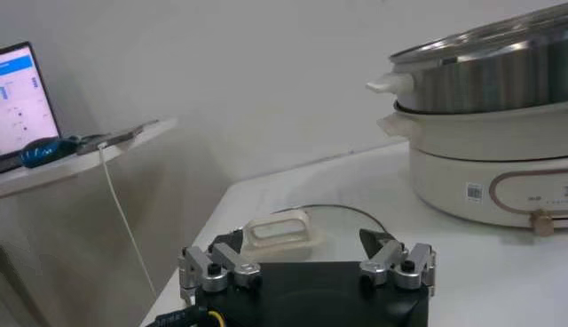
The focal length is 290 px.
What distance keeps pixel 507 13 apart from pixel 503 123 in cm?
49.0

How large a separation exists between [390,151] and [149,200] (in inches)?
26.65

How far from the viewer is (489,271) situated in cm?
29.6

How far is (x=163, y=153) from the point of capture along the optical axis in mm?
793

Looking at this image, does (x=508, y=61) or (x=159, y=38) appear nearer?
(x=508, y=61)

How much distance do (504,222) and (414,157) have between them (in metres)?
0.141

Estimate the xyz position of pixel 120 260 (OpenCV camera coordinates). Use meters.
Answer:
(-0.538, 0.304, 0.933)

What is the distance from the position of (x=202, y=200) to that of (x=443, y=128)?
0.657 metres

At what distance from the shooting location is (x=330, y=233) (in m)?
0.439

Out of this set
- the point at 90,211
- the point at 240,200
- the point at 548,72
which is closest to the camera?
the point at 548,72

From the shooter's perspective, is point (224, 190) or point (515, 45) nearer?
point (515, 45)

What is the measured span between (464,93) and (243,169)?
0.573 metres

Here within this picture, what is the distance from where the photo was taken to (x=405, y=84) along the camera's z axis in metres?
0.371

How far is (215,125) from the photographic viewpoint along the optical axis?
2.482 feet

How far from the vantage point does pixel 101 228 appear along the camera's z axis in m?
0.898

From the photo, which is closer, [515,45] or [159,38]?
[515,45]

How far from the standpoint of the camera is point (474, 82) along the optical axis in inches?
11.77

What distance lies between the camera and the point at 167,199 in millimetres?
838

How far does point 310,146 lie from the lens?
0.753 meters

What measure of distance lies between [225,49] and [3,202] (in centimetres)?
86.4

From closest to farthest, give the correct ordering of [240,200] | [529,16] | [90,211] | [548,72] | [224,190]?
[548,72] → [529,16] → [240,200] → [224,190] → [90,211]

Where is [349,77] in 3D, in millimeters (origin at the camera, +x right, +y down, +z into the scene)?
(148, -210, 692)

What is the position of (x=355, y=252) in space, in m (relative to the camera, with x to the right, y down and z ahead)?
(0.090, 0.114, 0.384)
